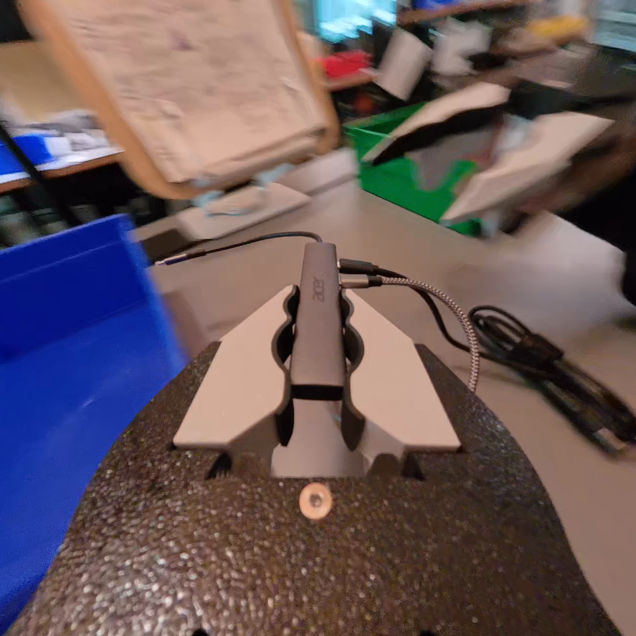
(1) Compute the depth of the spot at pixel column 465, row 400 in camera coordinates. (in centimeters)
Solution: 7 cm
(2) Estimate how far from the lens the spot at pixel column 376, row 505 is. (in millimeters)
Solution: 49 mm
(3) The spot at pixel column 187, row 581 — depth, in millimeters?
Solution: 41 mm
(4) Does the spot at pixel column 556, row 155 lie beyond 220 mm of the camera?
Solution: no
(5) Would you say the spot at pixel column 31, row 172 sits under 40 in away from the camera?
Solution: yes
